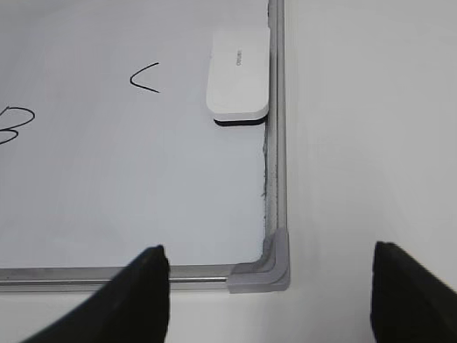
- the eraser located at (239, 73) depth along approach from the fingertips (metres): 0.331
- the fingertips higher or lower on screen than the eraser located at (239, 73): lower
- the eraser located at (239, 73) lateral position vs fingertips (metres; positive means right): -0.022
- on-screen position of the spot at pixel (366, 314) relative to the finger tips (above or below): below
